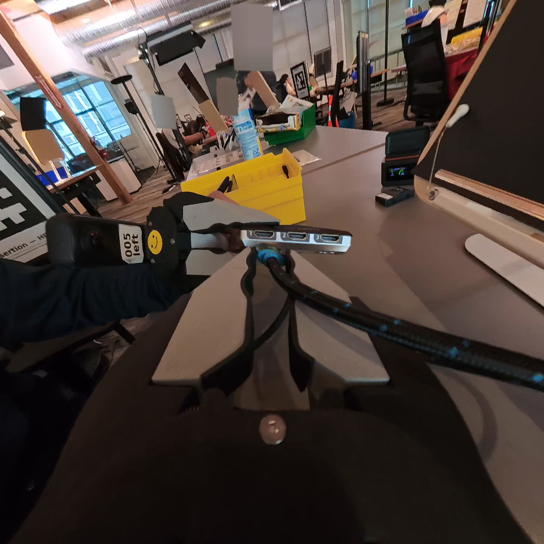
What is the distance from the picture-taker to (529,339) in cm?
19.3

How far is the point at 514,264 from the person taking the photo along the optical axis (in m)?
0.249

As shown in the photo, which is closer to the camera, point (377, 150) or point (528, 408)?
point (528, 408)

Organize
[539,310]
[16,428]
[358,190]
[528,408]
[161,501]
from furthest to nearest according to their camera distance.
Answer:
[358,190] > [16,428] > [539,310] > [528,408] > [161,501]

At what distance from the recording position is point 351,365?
0.068m

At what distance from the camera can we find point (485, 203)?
19.9 cm

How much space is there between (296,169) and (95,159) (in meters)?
5.345

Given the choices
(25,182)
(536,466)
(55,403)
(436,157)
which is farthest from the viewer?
(25,182)

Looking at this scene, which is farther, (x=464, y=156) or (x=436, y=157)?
(x=436, y=157)

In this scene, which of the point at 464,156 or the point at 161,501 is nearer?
the point at 161,501

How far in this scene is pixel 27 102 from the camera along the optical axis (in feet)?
5.387

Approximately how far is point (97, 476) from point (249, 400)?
19.5 cm

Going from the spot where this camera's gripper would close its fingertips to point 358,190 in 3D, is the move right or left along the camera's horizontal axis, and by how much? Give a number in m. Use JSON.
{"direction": "right", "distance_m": 0.190}

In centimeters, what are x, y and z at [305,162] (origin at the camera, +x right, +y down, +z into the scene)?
(11.3, -37.6, 78.1)

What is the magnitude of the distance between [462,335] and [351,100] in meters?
5.298

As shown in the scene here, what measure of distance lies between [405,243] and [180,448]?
14.21 inches

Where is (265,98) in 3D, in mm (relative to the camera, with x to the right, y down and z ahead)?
(-45, -1125, 1482)

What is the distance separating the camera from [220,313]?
86 mm

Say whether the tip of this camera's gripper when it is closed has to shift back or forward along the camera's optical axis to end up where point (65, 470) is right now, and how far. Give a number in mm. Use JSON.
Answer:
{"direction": "back", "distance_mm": 106}

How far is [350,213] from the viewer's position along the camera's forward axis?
1.437 feet

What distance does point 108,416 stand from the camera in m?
0.055

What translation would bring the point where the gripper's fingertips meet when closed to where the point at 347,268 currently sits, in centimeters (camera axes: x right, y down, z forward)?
(10.7, 0.9, 16.9)

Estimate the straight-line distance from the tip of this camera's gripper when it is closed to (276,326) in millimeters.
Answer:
144

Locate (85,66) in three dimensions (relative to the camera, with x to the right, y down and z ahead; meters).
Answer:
(-3.996, -4.402, 4.888)

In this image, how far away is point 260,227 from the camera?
18.1cm

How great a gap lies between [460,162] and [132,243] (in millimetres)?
341

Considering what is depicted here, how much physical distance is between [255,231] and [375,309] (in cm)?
17.0
